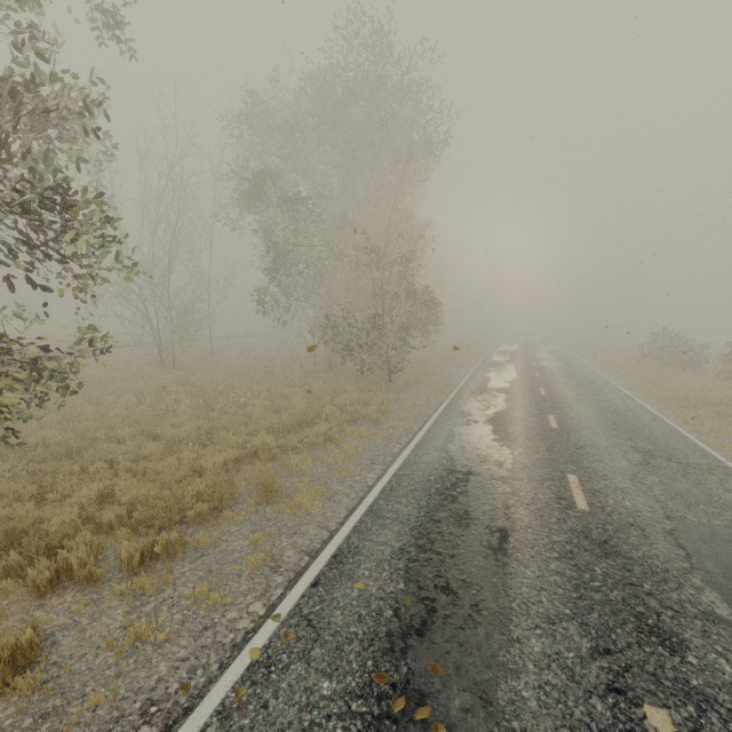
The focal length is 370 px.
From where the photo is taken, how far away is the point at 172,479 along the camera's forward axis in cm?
764

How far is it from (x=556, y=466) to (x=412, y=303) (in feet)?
39.1

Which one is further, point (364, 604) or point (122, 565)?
point (122, 565)

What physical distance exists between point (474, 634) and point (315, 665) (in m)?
1.67

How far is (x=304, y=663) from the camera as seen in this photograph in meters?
3.59

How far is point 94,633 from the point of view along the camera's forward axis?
4141 mm

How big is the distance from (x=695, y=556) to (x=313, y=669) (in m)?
5.39

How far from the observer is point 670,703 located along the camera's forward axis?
10.4ft

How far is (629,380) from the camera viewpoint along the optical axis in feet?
68.3

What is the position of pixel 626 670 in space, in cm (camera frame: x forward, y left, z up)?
(346, -246, -288)

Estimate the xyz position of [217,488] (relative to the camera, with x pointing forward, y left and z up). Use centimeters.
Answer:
(668, 270, -225)

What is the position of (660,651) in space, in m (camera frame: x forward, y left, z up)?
(3.66, -2.95, -2.86)

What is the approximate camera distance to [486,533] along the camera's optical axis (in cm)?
564

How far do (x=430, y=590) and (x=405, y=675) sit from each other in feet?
3.76

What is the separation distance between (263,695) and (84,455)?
7.63 m

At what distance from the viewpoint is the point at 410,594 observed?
14.6ft

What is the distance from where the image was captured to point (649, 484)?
7.34 metres

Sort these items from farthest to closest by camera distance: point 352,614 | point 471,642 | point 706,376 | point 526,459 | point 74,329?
point 74,329 → point 706,376 → point 526,459 → point 352,614 → point 471,642

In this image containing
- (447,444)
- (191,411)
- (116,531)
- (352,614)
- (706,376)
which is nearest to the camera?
(352,614)

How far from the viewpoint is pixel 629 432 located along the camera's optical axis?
10641 millimetres

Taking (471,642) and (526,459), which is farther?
(526,459)

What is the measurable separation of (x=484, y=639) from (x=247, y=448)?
22.7 feet

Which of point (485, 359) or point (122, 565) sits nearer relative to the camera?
point (122, 565)
